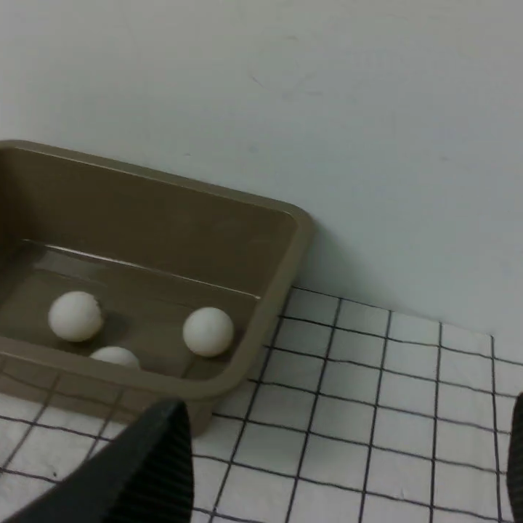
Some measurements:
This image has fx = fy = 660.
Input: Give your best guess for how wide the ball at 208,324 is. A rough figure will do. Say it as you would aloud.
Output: four centimetres
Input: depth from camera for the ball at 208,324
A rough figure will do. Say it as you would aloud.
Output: fifty-two centimetres
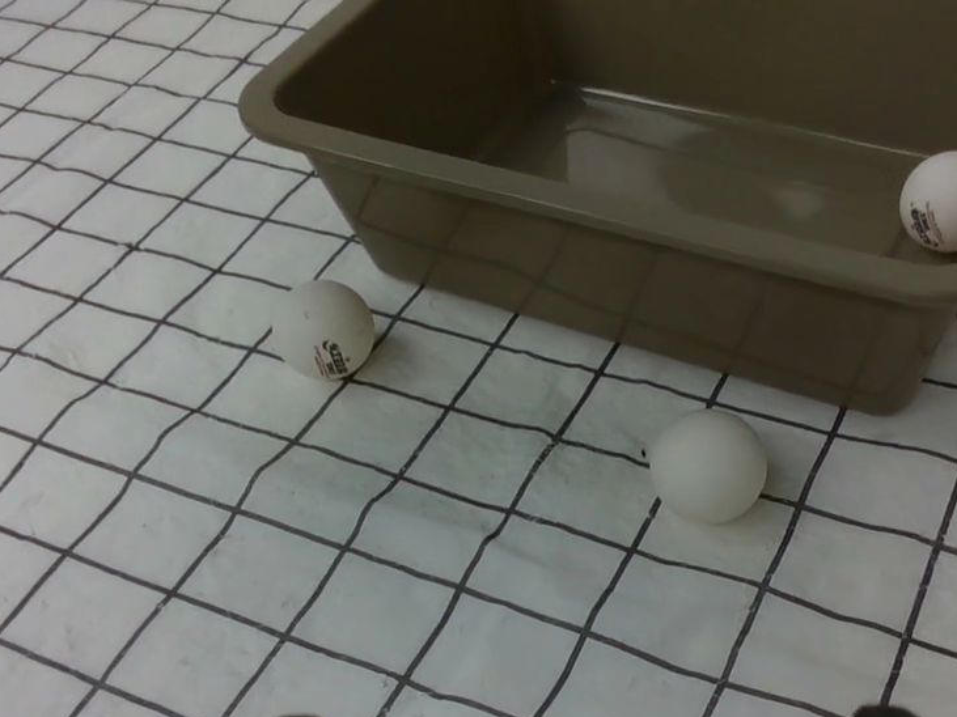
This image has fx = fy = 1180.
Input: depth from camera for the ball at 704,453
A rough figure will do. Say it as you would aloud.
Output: forty centimetres
